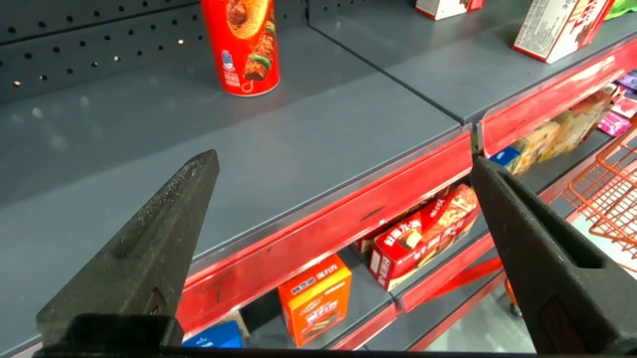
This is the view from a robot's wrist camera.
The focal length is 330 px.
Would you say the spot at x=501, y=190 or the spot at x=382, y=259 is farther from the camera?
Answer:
The spot at x=382, y=259.
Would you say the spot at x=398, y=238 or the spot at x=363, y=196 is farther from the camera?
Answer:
The spot at x=398, y=238.
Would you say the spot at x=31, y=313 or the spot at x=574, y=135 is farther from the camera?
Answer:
The spot at x=574, y=135.
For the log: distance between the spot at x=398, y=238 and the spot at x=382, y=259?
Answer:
1.9 inches.
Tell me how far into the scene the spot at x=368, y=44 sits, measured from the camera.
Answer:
17.1 inches.
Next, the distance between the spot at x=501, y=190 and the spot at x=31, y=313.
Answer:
10.2 inches.
